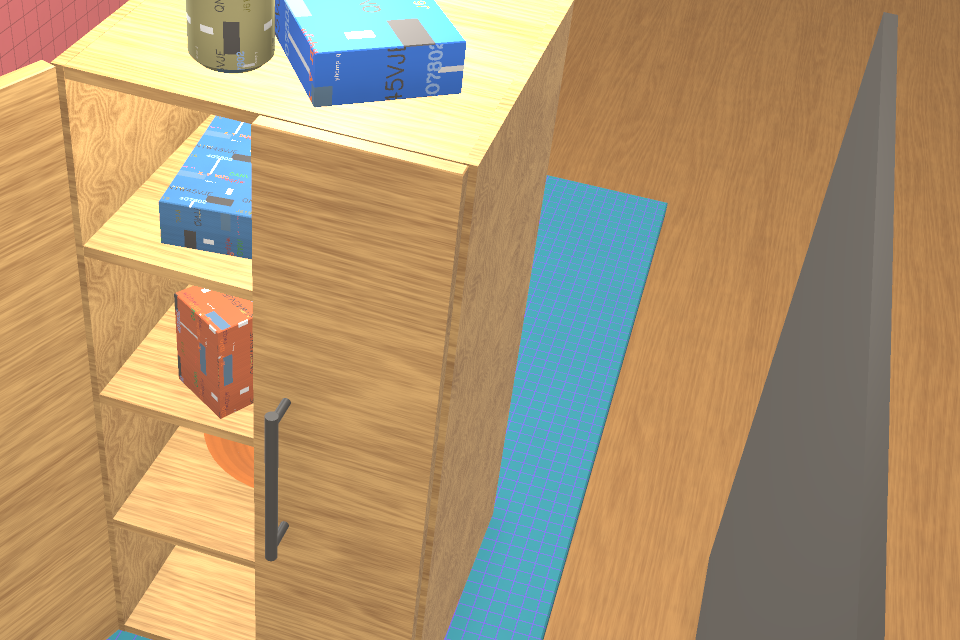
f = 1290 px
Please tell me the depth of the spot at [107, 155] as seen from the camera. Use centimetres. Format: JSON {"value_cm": 102.5}
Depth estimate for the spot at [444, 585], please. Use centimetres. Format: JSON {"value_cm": 125.4}
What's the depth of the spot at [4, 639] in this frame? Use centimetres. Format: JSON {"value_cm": 117.0}
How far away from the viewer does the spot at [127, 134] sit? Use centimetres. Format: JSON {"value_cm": 104.9}
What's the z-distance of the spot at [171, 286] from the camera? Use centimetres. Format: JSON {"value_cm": 121.6}
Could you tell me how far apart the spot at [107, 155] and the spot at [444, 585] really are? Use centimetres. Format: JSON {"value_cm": 52.3}
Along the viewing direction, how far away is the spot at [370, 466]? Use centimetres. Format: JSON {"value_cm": 105.7}
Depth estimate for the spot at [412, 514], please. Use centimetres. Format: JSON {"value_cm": 107.7}
